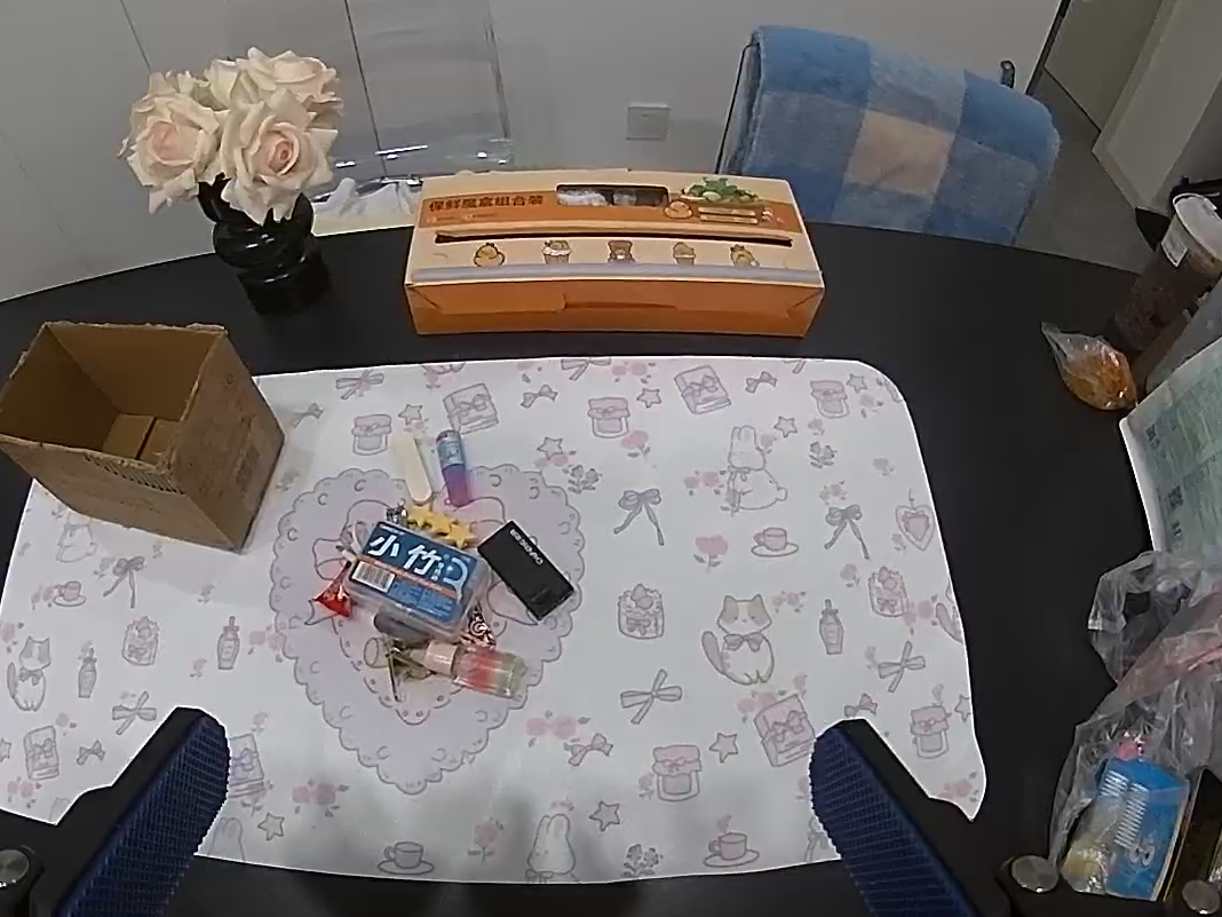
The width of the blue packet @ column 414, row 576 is 5.5 centimeters.
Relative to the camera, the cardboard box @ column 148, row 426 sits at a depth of 56.4 centimeters.
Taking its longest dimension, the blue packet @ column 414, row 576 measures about 8.0 centimeters.
